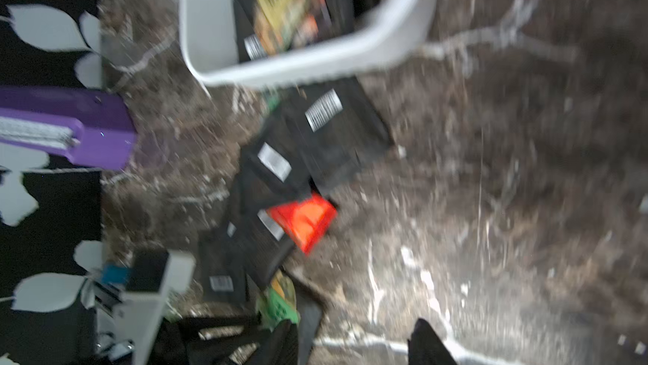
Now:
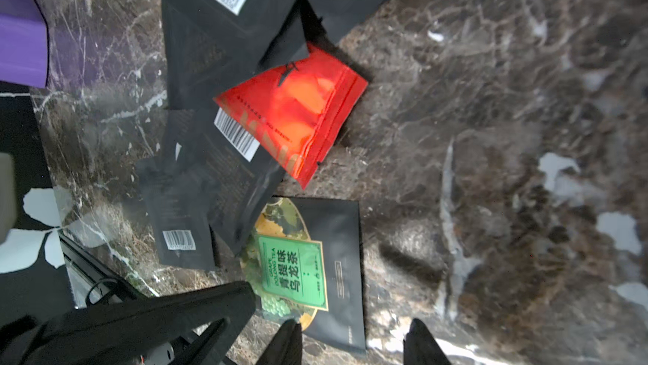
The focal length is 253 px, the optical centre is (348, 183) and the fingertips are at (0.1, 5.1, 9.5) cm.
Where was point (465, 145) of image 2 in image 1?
[376, 240]
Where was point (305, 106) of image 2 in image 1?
[309, 218]
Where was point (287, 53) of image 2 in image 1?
[303, 197]
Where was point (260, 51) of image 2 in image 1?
[290, 195]
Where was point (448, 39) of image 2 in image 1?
[368, 199]
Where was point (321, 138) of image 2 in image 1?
[316, 232]
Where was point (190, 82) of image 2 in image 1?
[252, 200]
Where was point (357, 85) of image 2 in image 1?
[332, 211]
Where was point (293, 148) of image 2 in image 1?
[302, 236]
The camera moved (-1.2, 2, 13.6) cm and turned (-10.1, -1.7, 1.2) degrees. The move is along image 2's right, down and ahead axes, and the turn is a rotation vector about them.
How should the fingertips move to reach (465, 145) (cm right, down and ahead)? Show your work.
In image 1: (376, 240)
Lens distortion: small
Without the rotation = (376, 240) rotated by (10.1, 1.7, -1.2) degrees = (384, 194)
Disparity in x = 384 − 465 = -81 px
Pixels from centre = 384 − 348 = 36 px
Depth = (focal length × move right − pixels from centre × move ahead) ÷ disparity = (253 × (-1.2) − 36 × 13.6) ÷ (-81) = (-303.6 − 489.6) ÷ (-81) = -793.2 ÷ (-81) = 9.8 cm
Right of the camera = (x − centre x) × depth ÷ focal length = (465 − 348) × 9.8 ÷ 253 = 4.5 cm
Down from the camera = (y − centre y) × depth ÷ focal length = (145 − 183) × 9.8 ÷ 253 = -1.5 cm
Offset = (right, down, depth) − fingertips = (4.5, -1.5, 9.8) − (0.1, 5.1, 9.5) = (4.4, -6.6, 0.3) cm
Between the fingers? no
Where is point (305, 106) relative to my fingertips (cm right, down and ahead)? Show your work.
In image 1: (309, 218)
Lens distortion: small, but non-square pixels can throw off triangulation
Depth by eye ≈ 11.1 cm
Right of the camera ≈ -1.9 cm
Down from the camera ≈ -3.1 cm
Offset = (right, down, depth) − fingertips = (-1.9, -3.1, 11.1) − (0.1, 5.1, 9.5) = (-2.0, -8.2, 1.6) cm
Between the fingers? no
